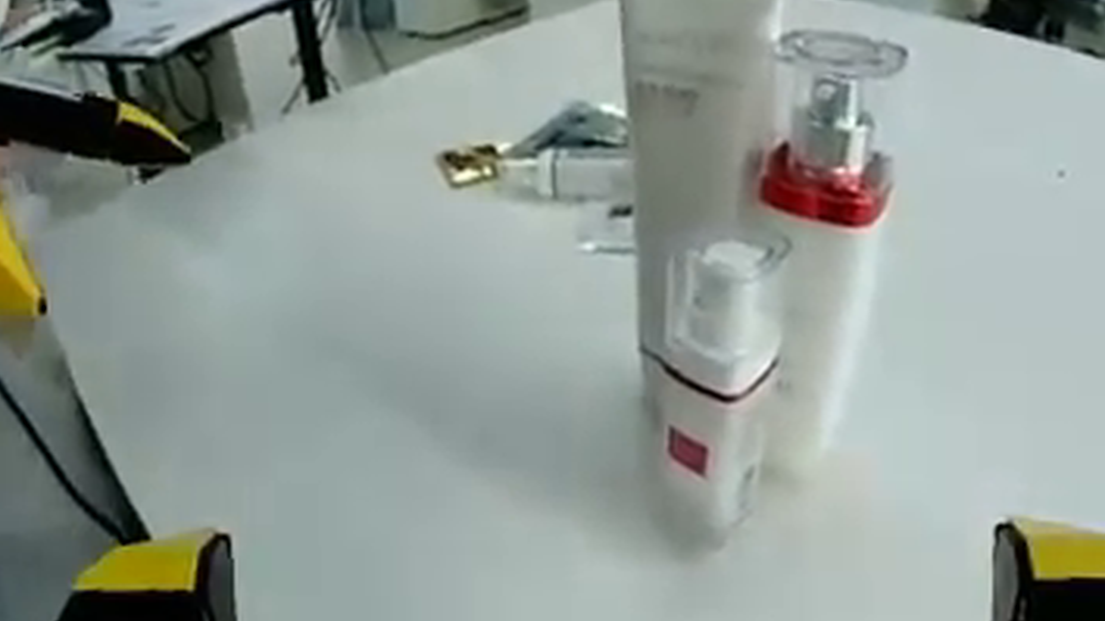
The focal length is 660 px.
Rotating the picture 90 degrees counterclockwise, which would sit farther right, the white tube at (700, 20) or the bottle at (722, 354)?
The bottle
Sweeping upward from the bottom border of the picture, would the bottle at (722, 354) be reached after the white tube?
No
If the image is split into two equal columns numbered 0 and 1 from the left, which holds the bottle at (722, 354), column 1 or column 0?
Column 1
